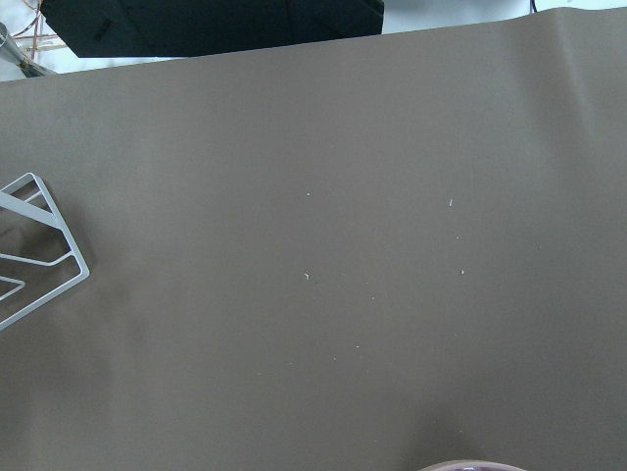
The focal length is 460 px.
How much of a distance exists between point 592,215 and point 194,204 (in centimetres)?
40.7

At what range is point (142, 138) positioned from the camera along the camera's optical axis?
1.634 ft

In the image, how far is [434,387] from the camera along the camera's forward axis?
1.416ft

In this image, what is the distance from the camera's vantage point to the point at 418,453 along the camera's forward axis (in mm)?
420

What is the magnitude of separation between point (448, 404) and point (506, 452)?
65 millimetres

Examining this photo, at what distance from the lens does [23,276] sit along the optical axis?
472mm

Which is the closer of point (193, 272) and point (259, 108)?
point (193, 272)

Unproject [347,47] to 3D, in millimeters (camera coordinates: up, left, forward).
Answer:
(212, -37, 508)

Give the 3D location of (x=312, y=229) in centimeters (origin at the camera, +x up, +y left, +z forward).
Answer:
(0.9, 0.2, 46.9)

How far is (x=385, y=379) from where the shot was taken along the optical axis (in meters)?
0.435

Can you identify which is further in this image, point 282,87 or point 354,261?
point 282,87

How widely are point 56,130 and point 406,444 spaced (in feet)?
1.611

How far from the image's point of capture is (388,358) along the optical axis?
43.9 centimetres

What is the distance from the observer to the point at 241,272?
46.3 centimetres

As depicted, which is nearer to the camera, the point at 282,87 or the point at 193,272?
the point at 193,272

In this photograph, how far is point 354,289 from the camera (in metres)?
0.454

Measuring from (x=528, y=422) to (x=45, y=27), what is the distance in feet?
2.550

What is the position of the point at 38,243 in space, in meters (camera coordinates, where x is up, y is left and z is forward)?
(-0.006, 0.290, 0.479)

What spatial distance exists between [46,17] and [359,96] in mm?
375

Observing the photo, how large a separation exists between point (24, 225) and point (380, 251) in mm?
377

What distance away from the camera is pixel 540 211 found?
18.15 inches
